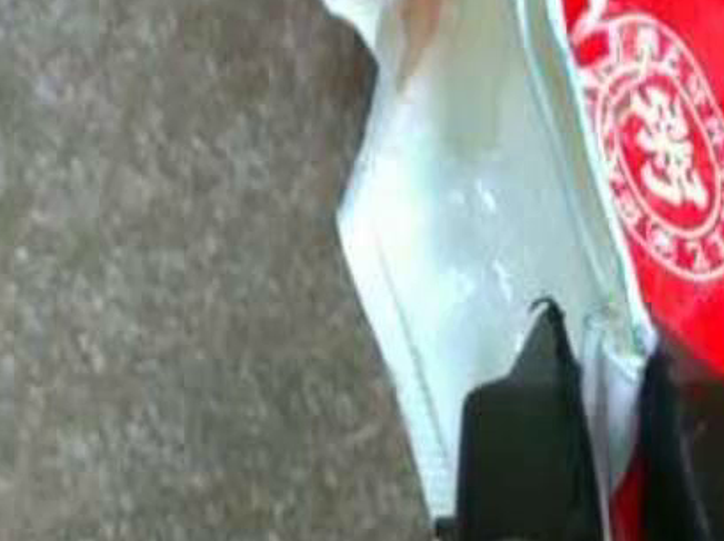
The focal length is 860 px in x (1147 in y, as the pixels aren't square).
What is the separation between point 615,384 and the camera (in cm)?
12.0

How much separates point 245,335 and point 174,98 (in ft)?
0.150

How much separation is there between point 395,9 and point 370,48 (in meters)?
0.013

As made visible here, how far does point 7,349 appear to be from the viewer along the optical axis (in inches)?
6.65

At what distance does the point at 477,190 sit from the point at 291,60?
5.8 centimetres

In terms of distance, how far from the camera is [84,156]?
0.609 ft

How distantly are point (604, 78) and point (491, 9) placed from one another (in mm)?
22

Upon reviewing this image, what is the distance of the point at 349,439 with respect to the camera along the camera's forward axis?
0.157 metres

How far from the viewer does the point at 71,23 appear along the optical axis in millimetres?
199

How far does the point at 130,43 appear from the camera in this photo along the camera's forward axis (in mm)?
197

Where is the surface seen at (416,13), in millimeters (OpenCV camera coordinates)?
(11, -36, 164)

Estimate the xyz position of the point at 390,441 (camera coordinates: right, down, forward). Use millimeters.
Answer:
(5, 23, 156)

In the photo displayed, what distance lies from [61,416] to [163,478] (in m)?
0.021

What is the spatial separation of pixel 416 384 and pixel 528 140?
0.127 ft

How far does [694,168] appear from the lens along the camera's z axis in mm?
148

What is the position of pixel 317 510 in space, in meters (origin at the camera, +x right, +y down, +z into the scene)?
(-0.007, 0.031, 0.152)

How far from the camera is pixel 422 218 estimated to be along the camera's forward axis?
0.160 metres

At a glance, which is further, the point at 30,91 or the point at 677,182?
the point at 30,91

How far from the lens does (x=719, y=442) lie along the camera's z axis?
0.329 feet
